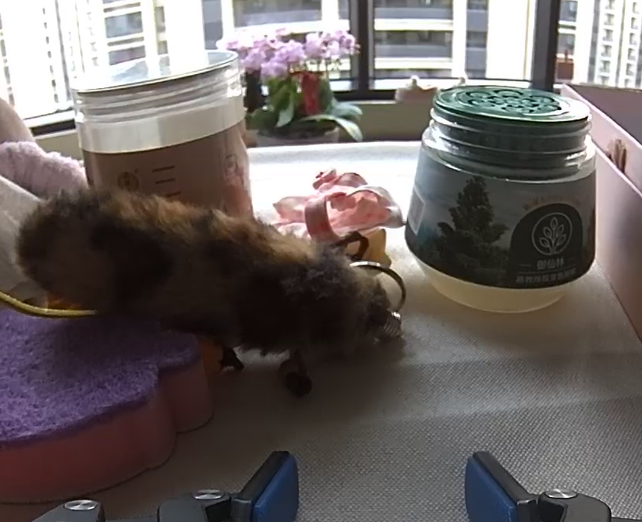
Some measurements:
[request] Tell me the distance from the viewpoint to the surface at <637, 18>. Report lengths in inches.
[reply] 76.7 inches
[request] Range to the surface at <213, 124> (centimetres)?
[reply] 22.8 centimetres
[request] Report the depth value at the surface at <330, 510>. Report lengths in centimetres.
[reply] 15.3 centimetres
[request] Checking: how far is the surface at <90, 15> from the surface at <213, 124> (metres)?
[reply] 2.132 metres
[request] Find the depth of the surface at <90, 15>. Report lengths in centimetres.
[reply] 197.0 centimetres
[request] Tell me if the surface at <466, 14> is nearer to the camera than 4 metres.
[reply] yes
